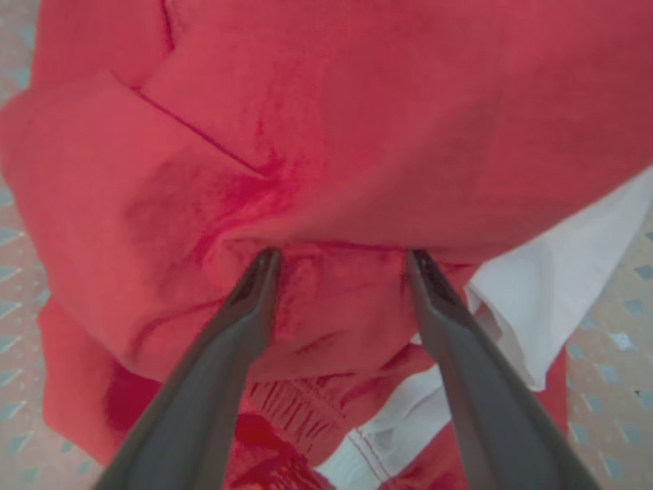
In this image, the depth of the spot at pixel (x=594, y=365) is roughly 4 inches.
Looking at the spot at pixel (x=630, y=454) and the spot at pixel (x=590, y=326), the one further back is the spot at pixel (x=590, y=326).
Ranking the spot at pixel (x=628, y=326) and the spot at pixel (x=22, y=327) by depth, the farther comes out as the spot at pixel (x=22, y=327).
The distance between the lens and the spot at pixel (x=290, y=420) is 4 inches.
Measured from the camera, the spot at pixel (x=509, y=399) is 2 inches away.
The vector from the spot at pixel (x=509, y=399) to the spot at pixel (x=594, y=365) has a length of 3 inches.
